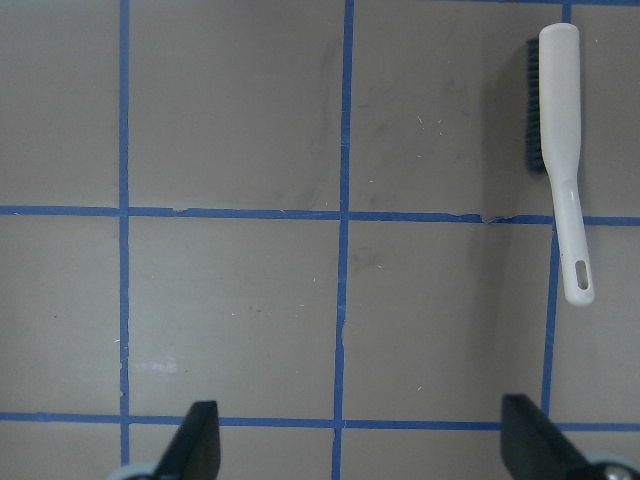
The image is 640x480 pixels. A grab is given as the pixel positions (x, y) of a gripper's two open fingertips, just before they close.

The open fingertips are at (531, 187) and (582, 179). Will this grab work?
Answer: Yes

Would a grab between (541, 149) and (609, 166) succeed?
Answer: No

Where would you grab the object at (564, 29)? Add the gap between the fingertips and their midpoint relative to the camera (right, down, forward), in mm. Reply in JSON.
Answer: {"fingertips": [[511, 165], [589, 167]], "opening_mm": 81, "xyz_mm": [239, -79, 483]}

